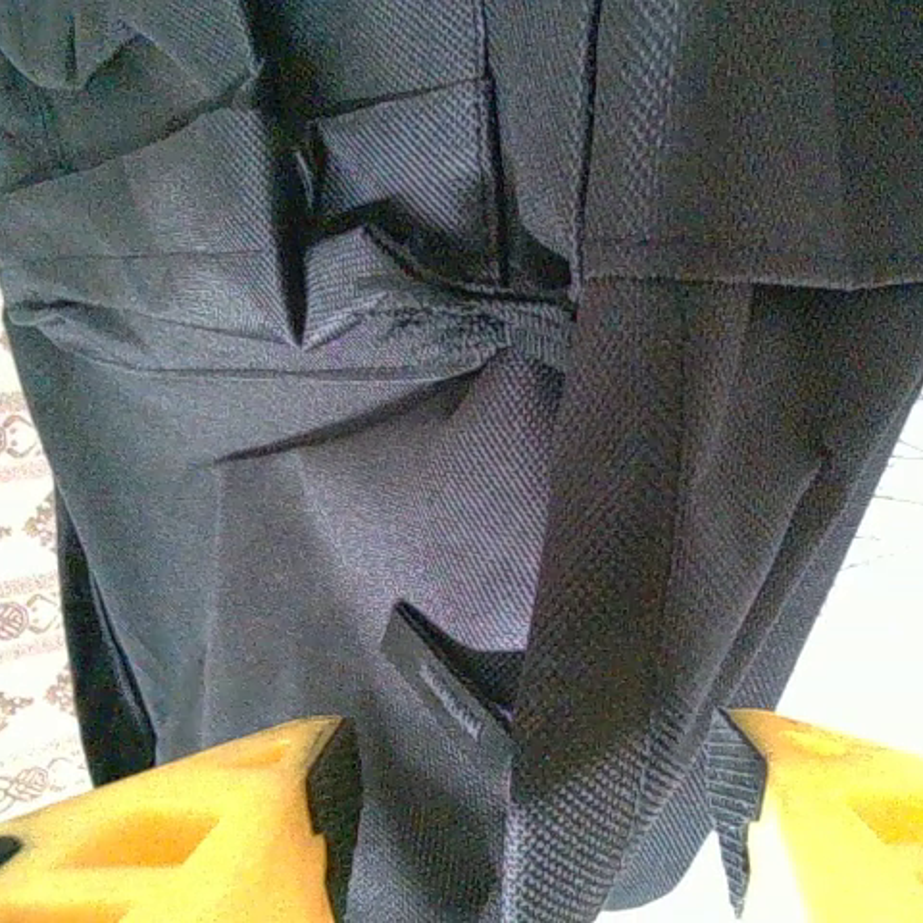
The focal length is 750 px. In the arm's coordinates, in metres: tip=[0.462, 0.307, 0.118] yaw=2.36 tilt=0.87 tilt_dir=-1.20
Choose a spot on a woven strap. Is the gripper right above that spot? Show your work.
Woven strap: at (645, 577)
Spot straight below the gripper: (781, 626)
Offset right in the image ≈ 0.014 m, ignoring height (the point only appears left of the landing spot because of the viewpoint)
Offset up in the image ≈ 0.023 m
Image right, in the arm's axes = (cos(yaw), sin(yaw)) = (cos(2.36), sin(2.36)) = (-0.710, 0.704)
Image up, in the arm's axes = (-sin(yaw), cos(yaw)) = (-0.704, -0.710)
Move = offset right × image right + offset up × image up = 0.014 × (-0.710, 0.704) + 0.023 × (-0.704, -0.710) = (-0.026, -0.006) m
Target = tip + move = (0.462, 0.307) + (-0.026, -0.006) = (0.436, 0.301) m
Distance to move = √((-0.026)² + (-0.006)²) = 0.027 m
Lined up (within 0.02 m)? 0.027 ≥ 0.02, so no
